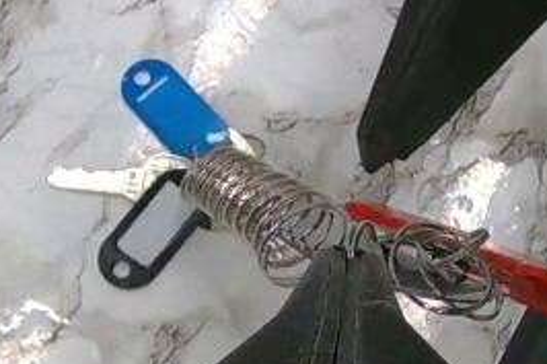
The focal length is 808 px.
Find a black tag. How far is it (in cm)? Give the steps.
Location: (147, 231)
Endpoints: (130, 210), (173, 253)
Span in pixels = sqrt((173 - 130)^2 + (253 - 210)^2) = 61 px
Actual span ≈ 2.2 cm
Distance = focal length * actual span / span in pixels = 808 * 2.2 / 61 = 29.1 cm
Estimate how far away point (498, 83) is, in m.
0.342
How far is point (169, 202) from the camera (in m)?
0.298
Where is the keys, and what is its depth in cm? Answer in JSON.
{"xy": [165, 107], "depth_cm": 30.0}
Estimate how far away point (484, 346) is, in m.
0.317
